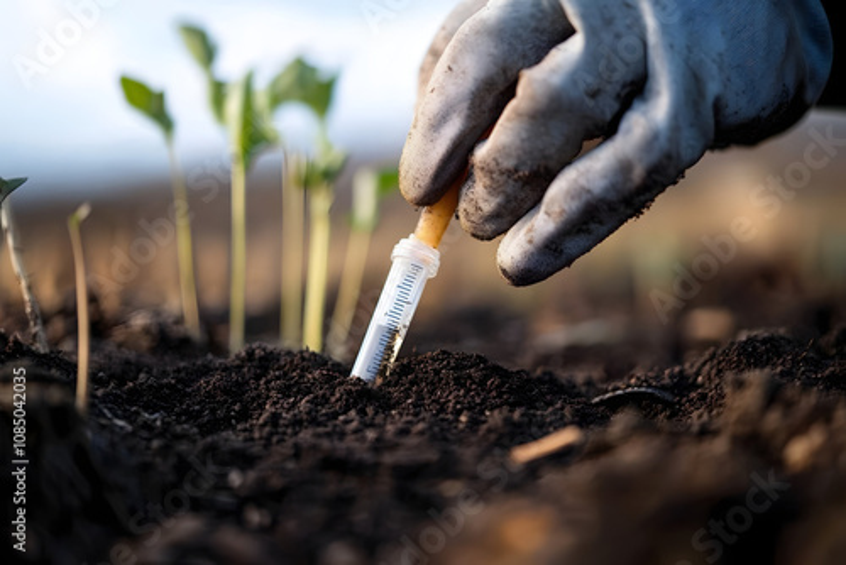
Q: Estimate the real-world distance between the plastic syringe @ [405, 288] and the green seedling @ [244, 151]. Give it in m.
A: Approximately 0.125 m.
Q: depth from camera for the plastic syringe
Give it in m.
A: Approximately 0.319 m.
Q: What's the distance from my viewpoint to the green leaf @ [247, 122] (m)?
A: Approximately 0.412 m.
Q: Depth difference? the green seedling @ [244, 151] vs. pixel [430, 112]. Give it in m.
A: Approximately 0.094 m.
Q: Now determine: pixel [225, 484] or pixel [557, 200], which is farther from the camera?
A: Pixel [557, 200].
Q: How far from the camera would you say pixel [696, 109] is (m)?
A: Approximately 0.305 m.
